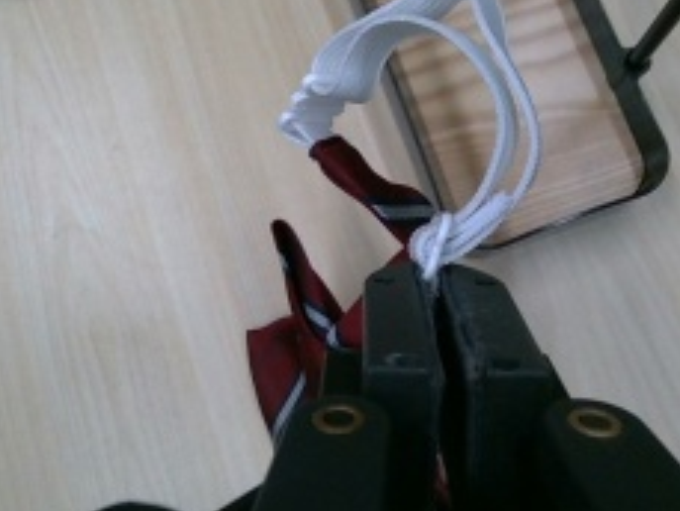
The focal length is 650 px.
Q1. Checking: how far is the point at column 607, row 170 from my camera right now? Report lengths in cm.
A1. 28.2 centimetres

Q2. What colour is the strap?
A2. White

Q3. Estimate the distance from the camera to the wood-lined tray near column 547, row 90. Report lengths in cm.
A3. 28.9 centimetres

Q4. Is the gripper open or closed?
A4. The gripper is almost fully closed, with the strap at its tips.

Q5. distance camera the point at column 69, row 316
Report lengths in cm.
A5. 29.5 centimetres

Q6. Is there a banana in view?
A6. No, there isn't.

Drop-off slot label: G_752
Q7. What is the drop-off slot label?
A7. The drop-off slot label is G_752.

Q8. Which of the point at column 432, row 402 and the point at column 152, row 456 is at the front, depth-wise?
A8. The point at column 432, row 402

